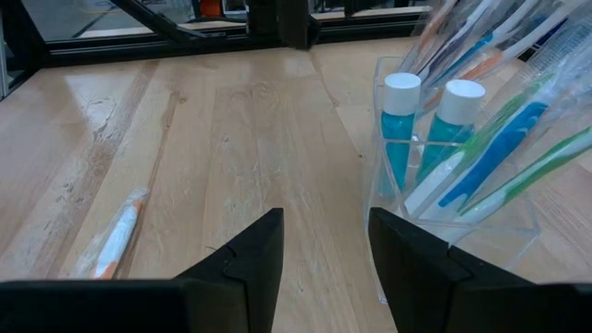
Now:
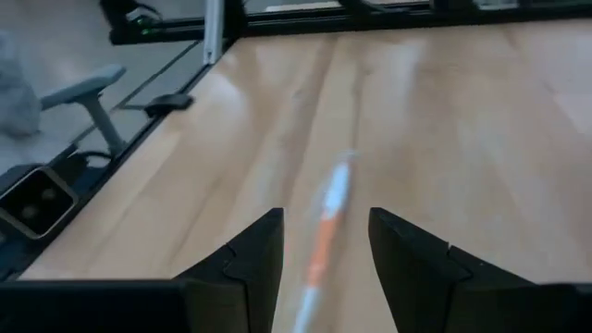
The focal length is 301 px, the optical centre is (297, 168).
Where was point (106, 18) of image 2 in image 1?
out of view
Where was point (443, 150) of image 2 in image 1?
[239, 174]
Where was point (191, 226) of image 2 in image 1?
out of view
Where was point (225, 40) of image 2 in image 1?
[20, 72]
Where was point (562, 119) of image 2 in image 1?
[340, 130]
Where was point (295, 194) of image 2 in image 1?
[71, 254]
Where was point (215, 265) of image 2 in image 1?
on the gripper
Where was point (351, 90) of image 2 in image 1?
[161, 120]
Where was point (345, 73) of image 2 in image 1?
[157, 103]
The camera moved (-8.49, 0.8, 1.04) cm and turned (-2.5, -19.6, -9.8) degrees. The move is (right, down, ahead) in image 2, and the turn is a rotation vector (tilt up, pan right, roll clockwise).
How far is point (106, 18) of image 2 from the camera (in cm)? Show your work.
Same point in image 1: out of view, so can't triangulate
Depth by eye ≈ 57.0 cm
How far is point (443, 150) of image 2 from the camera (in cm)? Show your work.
Same point in image 1: (239, 174)
Lens distortion: small
With the camera's turn undone = (239, 174) rotated by (2.5, 19.6, 9.8) degrees = (343, 160)
Parallax in x = 343 - 443 = -100 px
Pixels from centre = 343 - 297 = 46 px
Depth = (focal length · move right - pixels from centre · move ahead) / parallax = (301 · (-8.49) - 46 · 1.04) / (-100) = (-2555.49 - 47.84) / (-100) = -2603.33 / (-100) = 26.0 cm
